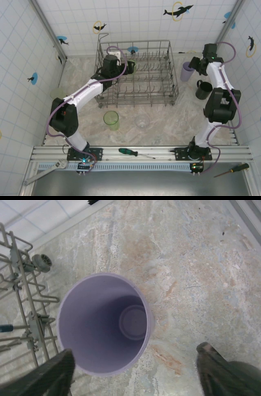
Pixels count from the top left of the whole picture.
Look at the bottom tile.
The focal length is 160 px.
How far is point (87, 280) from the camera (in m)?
0.144
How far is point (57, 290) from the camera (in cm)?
30.6
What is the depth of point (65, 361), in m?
0.084
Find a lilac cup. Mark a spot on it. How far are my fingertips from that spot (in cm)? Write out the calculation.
Where the fingertips would meet: at (135, 356), depth: about 9.5 cm
Lilac cup: at (102, 323), depth: about 20.7 cm
Forward = object depth - fingertip depth = 20.7 - 9.5 = 11.2 cm
Right of the fingertips: about -4.0 cm
Down from the fingertips: about -0.2 cm
Straight-line distance = sqrt(forward^2 + right^2 + down^2) = sqrt(11.2^2 + (-4.0)^2 + (-0.2)^2) = 11.9 cm
